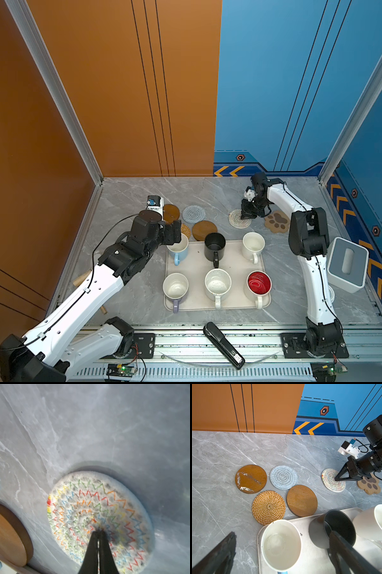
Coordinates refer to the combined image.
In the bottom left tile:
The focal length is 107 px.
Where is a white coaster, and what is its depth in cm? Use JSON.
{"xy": [100, 512], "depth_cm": 8.8}
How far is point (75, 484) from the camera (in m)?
0.09
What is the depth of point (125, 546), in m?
0.09
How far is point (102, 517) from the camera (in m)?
0.09
